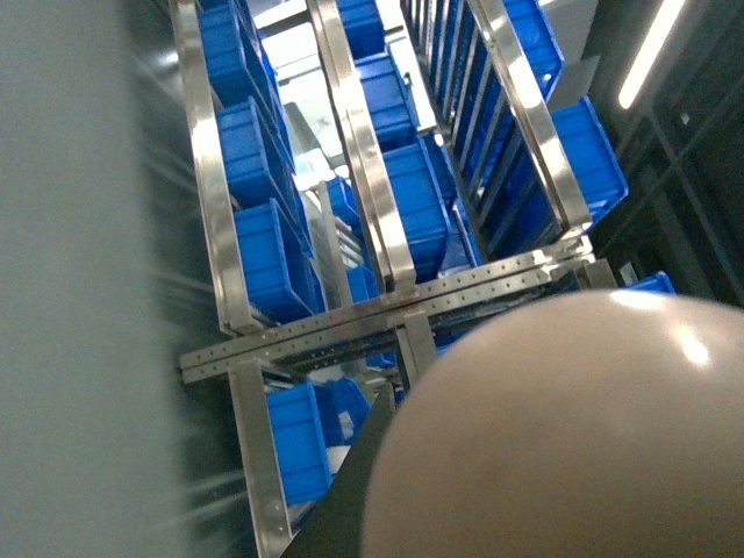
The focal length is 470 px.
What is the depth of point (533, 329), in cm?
7.2
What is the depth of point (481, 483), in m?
0.062
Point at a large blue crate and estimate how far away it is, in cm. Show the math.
Pixel: (416, 194)
Endpoints: (401, 217), (443, 205)
Apparent size = √((443 − 401)² + (217 − 205)²) = 44 px
Real size ≈ 13.6 cm
Distance from the camera = focal length × real size / apparent size = 470 × 13.6 / 44 = 145.3 cm
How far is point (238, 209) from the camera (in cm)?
168.3
